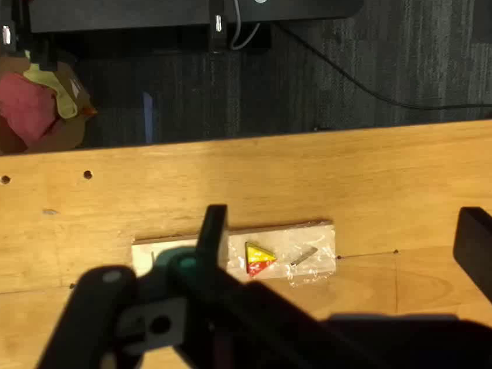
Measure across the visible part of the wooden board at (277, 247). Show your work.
Real span ≈ 5.9 cm
Edges: (277, 225), (279, 277)
Apparent span = √((279 − 277)² + (277 − 225)²) = 52 px
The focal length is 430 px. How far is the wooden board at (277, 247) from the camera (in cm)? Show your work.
Distance = focal length × real span ÷ apparent span = 430 × 5.9 ÷ 52 = 48.8 cm
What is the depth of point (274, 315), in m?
0.087
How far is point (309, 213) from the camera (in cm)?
47.3
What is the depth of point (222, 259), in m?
0.132
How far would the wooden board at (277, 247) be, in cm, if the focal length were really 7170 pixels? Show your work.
Distance = focal length × real span ÷ apparent span = 7170 × 5.9 ÷ 52 = 813.5 cm
